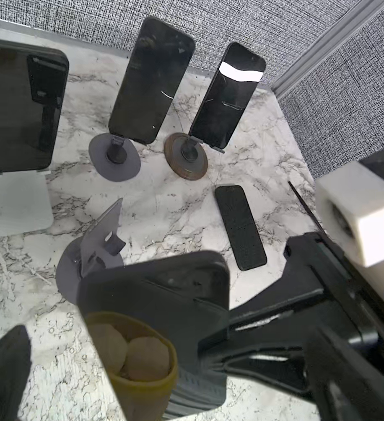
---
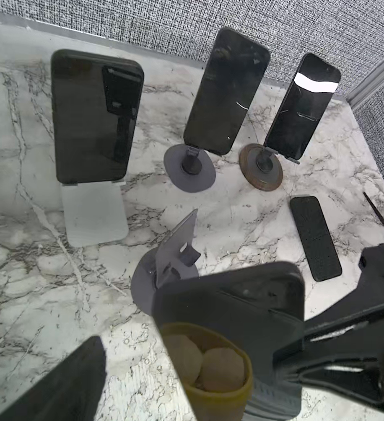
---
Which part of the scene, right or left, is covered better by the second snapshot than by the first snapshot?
left
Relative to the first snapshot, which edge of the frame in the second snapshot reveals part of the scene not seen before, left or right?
left
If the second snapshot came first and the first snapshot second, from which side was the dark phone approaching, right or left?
right
